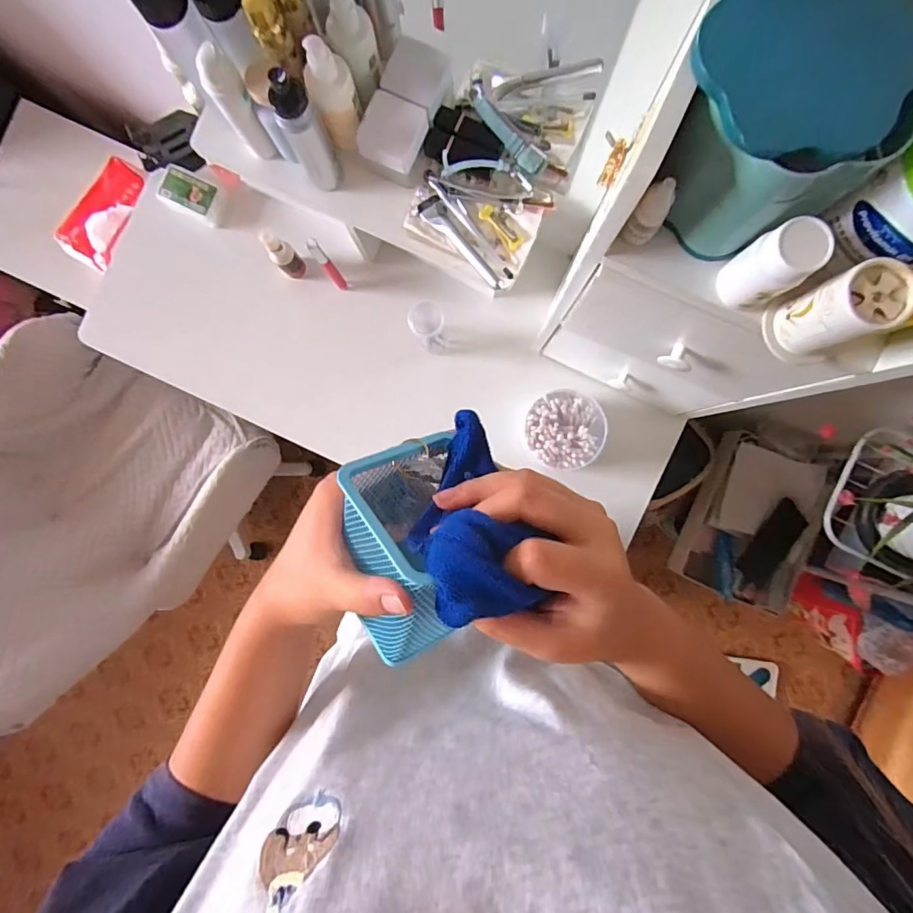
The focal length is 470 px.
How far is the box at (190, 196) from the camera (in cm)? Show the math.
Opposite edges: (160, 178), (224, 211)
Physical size ≈ 9.6 cm
Size in the image = √((224 - 160)² + (211 - 178)²) = 72 px
Depth = focal length × physical size / size in the image = 470 × 9.6 / 72 = 62.7 cm
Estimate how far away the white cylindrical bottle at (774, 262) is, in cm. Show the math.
Opposite edges: (717, 298), (831, 231)
Physical size ≈ 8.2 cm
Size in the image = √((831 - 717)² + (298 - 231)²) = 132 px
Depth = focal length × physical size / size in the image = 470 × 8.2 / 132 = 29.2 cm
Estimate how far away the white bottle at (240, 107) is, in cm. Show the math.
Opposite edges: (198, 48), (275, 159)
Physical size ≈ 13.3 cm
Size in the image = √((275 - 198)² + (159 - 48)²) = 135 px
Depth = focal length × physical size / size in the image = 470 × 13.3 / 135 = 46.3 cm
